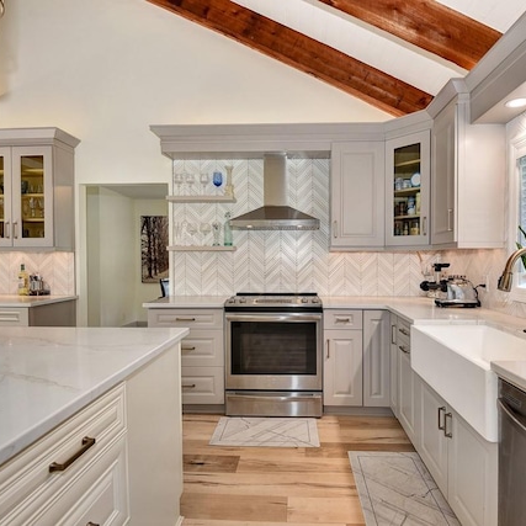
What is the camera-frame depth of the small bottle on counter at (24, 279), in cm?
380.3
